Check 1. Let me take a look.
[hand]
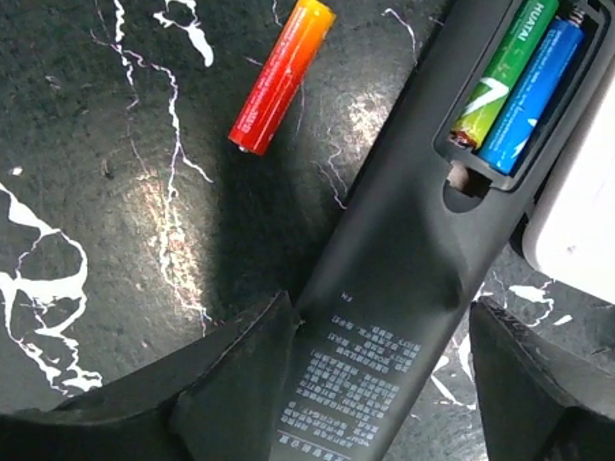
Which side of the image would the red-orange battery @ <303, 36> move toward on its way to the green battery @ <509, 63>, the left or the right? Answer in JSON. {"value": "right"}
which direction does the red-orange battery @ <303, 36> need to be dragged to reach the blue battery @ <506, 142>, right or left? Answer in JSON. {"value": "right"}
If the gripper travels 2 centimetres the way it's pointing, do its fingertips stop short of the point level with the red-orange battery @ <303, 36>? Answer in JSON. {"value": true}
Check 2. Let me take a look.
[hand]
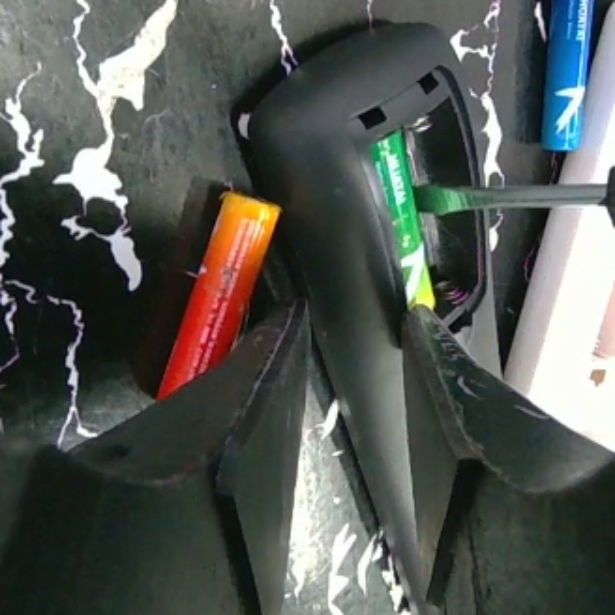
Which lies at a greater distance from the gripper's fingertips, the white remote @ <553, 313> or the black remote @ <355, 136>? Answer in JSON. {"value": "white remote"}
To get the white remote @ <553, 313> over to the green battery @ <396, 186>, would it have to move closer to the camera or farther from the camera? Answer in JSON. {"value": "closer"}
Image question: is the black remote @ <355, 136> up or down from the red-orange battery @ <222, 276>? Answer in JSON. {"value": "up"}
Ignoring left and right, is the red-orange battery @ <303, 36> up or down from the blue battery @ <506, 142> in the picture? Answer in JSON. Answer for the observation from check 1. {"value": "up"}
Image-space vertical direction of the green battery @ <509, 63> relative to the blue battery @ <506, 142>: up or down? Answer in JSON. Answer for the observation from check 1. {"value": "up"}
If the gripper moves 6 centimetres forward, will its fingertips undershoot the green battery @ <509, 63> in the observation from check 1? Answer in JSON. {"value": false}
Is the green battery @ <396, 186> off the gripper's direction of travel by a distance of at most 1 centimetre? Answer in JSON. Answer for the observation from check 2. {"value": false}
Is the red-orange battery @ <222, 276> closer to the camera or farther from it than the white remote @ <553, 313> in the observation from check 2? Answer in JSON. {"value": "closer"}
